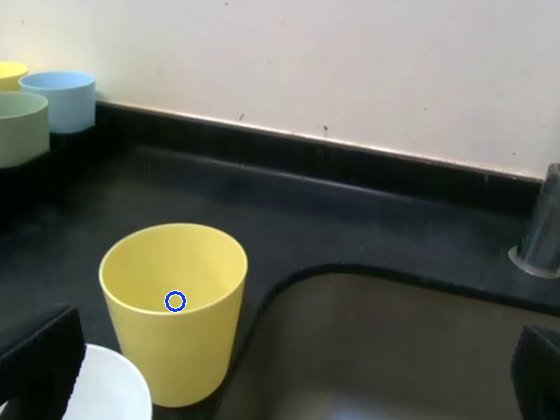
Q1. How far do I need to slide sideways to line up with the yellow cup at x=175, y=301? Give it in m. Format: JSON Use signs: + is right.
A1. {"right_m": -0.080}

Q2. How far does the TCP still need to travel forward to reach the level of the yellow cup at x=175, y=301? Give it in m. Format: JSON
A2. {"estimate_m": 0.138}

